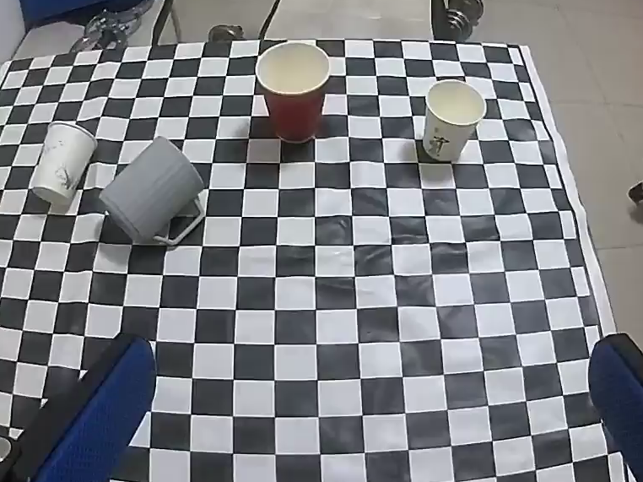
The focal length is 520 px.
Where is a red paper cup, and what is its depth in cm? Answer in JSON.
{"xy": [293, 71], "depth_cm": 61.1}
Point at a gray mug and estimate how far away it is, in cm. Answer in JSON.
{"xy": [162, 181], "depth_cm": 55.5}
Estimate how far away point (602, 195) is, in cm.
163.3
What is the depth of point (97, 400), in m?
0.083
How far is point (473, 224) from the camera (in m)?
0.644
